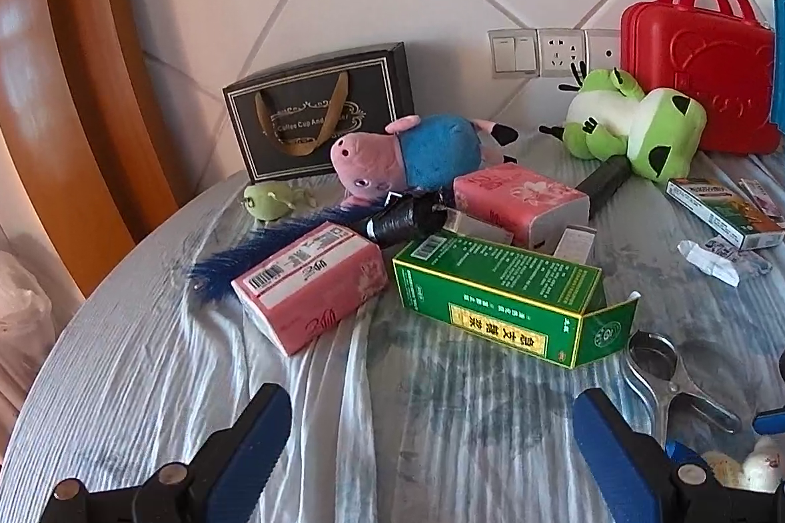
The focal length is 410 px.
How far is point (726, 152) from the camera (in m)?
0.510
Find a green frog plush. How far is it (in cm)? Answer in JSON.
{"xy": [657, 128], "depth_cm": 42.1}
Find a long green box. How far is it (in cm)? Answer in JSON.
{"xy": [538, 305], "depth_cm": 26.6}
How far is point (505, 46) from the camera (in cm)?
58.7
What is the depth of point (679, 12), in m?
0.405
